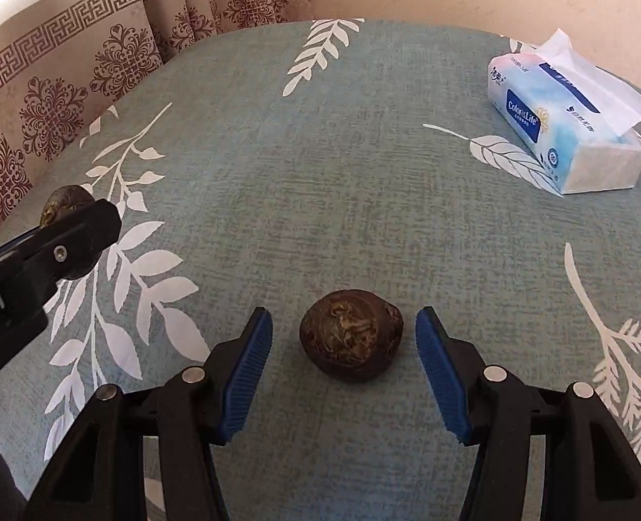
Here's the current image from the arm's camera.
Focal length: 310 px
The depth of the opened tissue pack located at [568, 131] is five inches.
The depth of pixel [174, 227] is seven inches.
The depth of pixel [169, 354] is six inches.
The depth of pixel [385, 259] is six inches.
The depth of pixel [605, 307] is four inches.
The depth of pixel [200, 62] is thirteen inches.
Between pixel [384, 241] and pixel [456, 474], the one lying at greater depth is pixel [384, 241].
